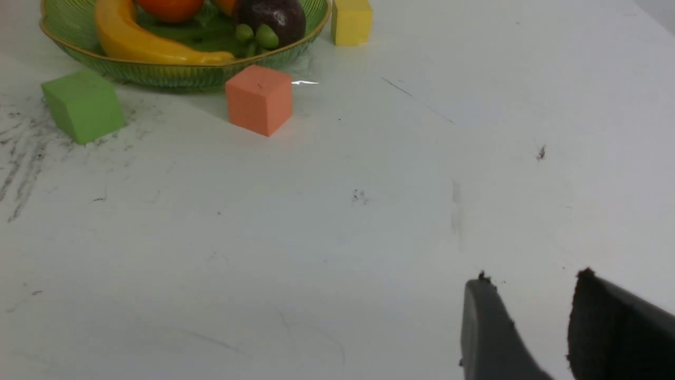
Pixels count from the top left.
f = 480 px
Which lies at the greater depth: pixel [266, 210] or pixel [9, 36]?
Pixel [9, 36].
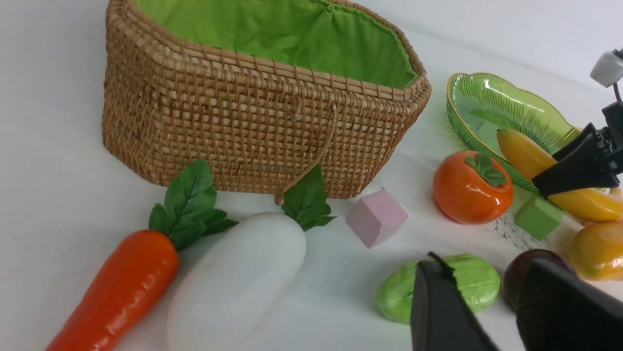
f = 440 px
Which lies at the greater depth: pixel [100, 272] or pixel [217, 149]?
Pixel [217, 149].
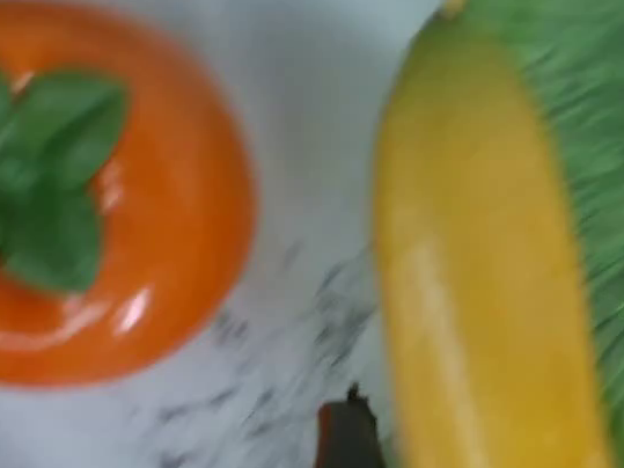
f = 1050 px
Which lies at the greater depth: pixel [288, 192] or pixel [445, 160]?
Pixel [288, 192].
